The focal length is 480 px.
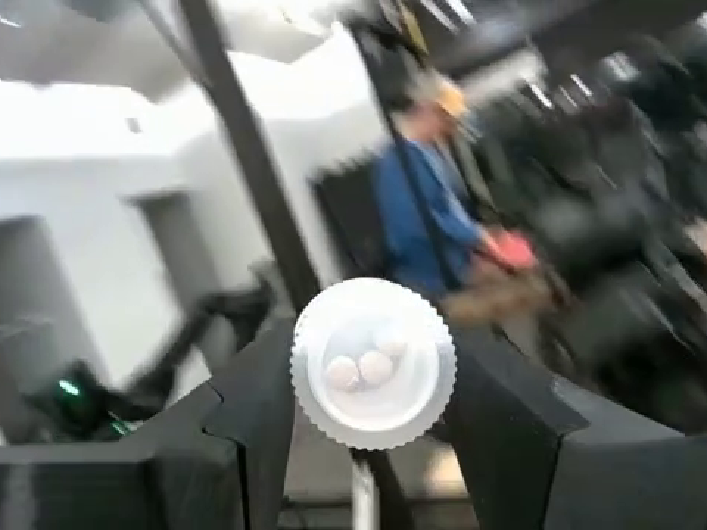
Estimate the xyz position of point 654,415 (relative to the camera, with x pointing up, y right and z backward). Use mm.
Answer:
(-75, 149, -245)

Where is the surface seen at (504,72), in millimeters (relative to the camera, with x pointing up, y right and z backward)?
(1389, 1085, -3498)

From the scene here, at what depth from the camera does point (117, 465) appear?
3.4 cm

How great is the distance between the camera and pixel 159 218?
12.314 ft

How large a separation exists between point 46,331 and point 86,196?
0.958 meters

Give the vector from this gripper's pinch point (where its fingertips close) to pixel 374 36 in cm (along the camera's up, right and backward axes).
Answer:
(147.4, 12.7, -292.8)

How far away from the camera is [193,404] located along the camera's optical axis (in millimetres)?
66

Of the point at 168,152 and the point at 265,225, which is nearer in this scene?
the point at 265,225

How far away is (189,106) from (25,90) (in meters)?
1.104

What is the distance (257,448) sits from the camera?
0.067 meters

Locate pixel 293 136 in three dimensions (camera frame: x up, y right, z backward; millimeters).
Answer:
(1016, -474, -3751)

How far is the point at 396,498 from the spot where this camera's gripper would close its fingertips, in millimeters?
568

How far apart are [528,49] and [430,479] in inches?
139.11

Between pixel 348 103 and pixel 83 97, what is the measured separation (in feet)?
6.406

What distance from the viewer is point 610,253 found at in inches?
10.95

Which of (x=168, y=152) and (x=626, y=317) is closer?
(x=626, y=317)

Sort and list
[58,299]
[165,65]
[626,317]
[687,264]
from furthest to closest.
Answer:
1. [165,65]
2. [58,299]
3. [687,264]
4. [626,317]

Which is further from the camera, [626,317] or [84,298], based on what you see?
[84,298]

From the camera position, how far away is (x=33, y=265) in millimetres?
2947

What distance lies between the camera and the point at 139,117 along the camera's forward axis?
11.866 ft

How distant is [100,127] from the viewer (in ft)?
11.086

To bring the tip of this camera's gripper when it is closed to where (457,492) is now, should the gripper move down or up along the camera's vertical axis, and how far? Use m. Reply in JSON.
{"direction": "down", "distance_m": 0.284}

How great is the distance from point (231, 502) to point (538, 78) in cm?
394.1

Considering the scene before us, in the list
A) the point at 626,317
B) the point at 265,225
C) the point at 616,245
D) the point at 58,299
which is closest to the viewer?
the point at 626,317

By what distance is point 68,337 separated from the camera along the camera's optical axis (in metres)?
3.028

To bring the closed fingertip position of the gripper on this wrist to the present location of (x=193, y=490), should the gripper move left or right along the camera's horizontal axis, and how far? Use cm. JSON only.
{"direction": "left", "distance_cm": 2.0}
